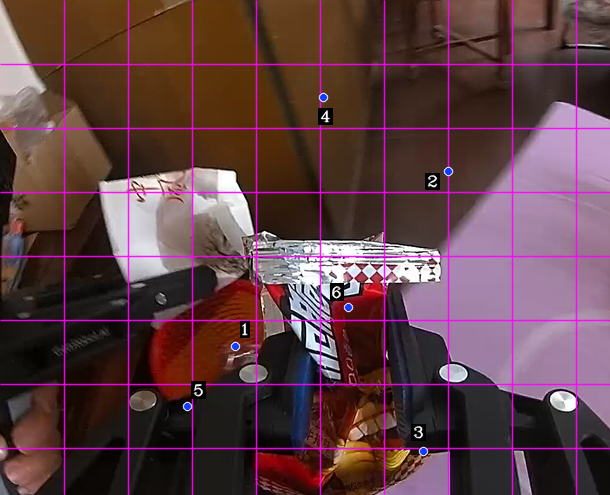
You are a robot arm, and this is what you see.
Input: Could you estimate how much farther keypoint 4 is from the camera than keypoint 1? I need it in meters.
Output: 0.107
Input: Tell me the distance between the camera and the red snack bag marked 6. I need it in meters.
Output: 0.102
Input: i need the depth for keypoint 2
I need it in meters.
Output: 1.037
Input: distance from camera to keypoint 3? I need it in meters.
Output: 0.067
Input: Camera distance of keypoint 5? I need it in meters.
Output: 0.078
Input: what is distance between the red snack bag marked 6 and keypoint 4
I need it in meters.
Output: 0.715
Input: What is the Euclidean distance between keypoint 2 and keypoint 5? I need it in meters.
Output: 1.100
